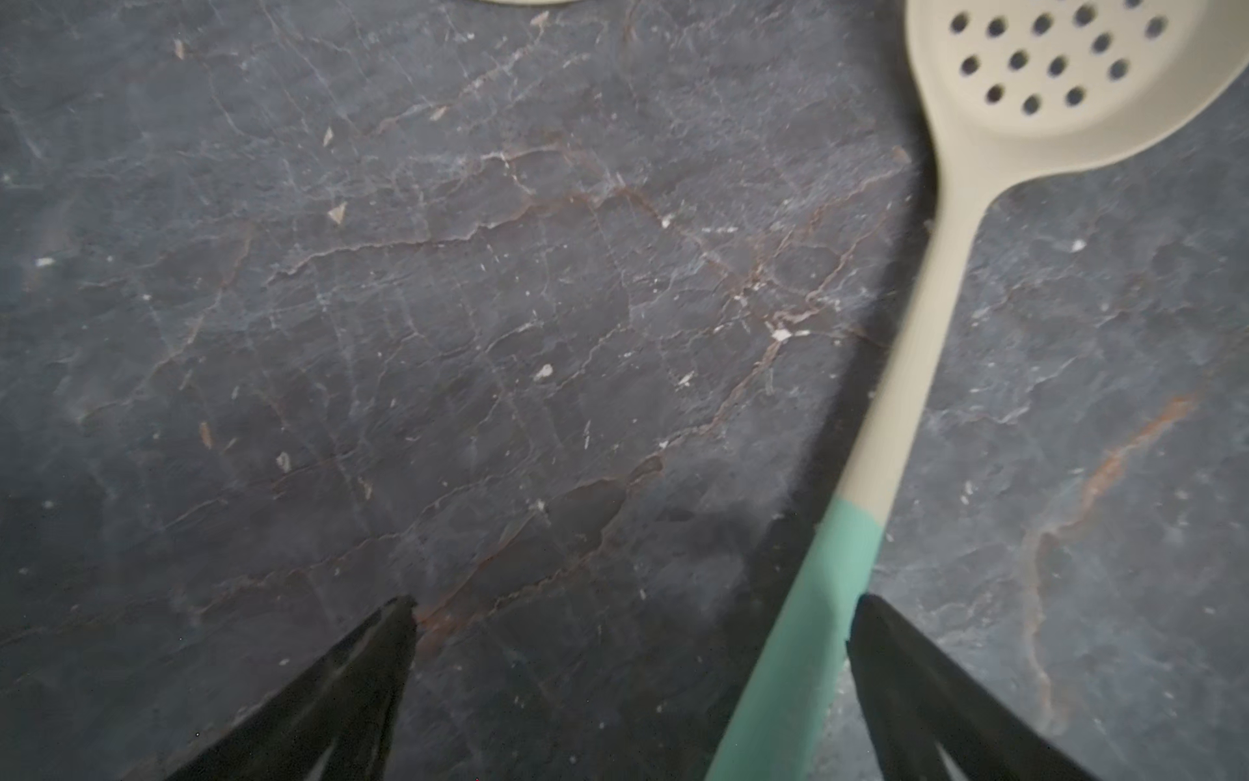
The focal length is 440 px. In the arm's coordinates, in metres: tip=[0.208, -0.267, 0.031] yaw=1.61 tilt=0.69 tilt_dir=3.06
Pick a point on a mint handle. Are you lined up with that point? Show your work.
Mint handle: at (803, 642)
Spot straight below the gripper: (623, 602)
Gap right in the picture ≈ 0.038 m
Gap up in the picture ≈ -0.003 m
Picture right, in the arm's axes = (cos(yaw), sin(yaw)) = (cos(1.61), sin(1.61)) = (-0.039, 0.999)
Picture up, in the arm's axes = (-sin(yaw), cos(yaw)) = (-0.999, -0.039)
Move = gap right × picture right + gap up × picture up = 0.038 × (-0.039, 0.999) + (-0.003) × (-0.999, -0.039) = (0.002, 0.038) m
New position = tip + move = (0.208, -0.267) + (0.002, 0.038) = (0.210, -0.229) m
Distance to move = √(0.002² + 0.038²) = 0.038 m
Lined up (within 0.02 m)? 0.038 ≥ 0.02, so no
